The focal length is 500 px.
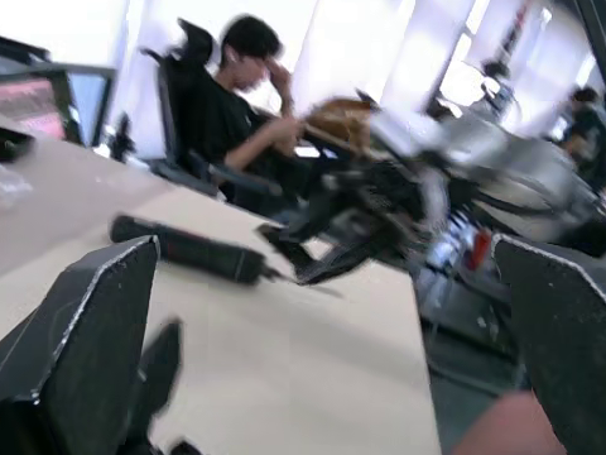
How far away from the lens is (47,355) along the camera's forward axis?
0.060 meters

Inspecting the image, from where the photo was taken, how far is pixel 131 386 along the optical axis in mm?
85

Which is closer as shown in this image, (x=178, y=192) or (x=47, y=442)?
(x=47, y=442)

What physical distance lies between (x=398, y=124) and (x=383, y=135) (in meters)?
0.015

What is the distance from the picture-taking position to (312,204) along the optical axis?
0.375 metres

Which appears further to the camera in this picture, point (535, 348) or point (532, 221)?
point (532, 221)

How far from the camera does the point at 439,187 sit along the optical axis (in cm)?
34.8

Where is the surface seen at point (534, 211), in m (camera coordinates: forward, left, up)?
(0.380, -0.175, 0.012)

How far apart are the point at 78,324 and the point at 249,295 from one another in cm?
47.6

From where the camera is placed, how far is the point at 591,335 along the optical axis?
0.073m

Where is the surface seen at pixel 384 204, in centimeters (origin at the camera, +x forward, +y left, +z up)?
(35.6, -5.8, 1.7)

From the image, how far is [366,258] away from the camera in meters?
0.366

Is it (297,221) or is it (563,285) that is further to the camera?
(297,221)

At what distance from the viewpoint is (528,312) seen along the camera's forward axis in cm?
9.1

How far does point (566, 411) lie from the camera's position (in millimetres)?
80

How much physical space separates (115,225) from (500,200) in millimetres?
384

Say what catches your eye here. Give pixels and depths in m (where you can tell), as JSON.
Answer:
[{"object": "monitor", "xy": [43, 103], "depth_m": 0.966}, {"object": "long dark cylinder", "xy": [190, 248], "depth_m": 0.543}, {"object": "seated person", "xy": [232, 109]}]
